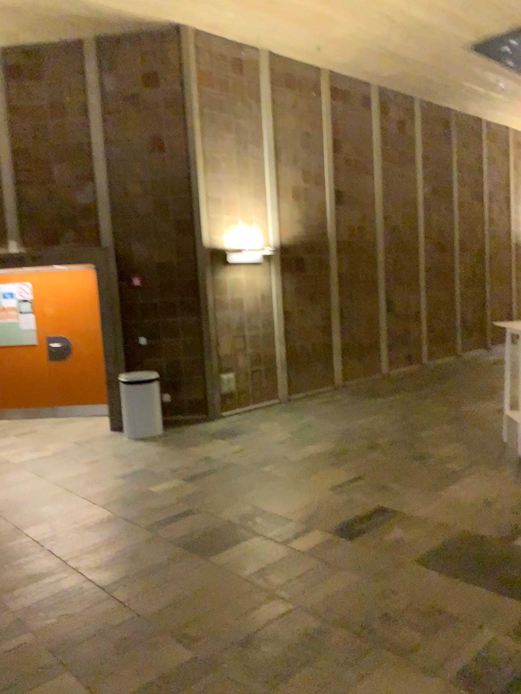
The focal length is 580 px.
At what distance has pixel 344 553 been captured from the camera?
345 centimetres

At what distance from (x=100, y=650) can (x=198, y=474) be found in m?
2.33

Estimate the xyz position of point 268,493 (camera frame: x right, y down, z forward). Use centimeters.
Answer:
(7, 120, 450)

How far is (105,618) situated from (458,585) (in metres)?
1.83

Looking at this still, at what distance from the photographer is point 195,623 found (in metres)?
2.84

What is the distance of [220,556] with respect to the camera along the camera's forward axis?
3.51m

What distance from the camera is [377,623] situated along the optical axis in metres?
2.73

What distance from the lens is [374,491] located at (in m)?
4.43

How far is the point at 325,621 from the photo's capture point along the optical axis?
2777mm

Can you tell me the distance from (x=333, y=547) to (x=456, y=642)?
106 cm

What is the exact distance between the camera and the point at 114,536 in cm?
385

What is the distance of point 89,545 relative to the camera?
3754 mm

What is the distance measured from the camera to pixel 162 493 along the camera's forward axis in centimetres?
457

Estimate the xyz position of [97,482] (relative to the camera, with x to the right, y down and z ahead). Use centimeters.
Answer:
(-136, 121, 486)

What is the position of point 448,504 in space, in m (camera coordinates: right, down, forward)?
(1.32, 1.16, 4.04)
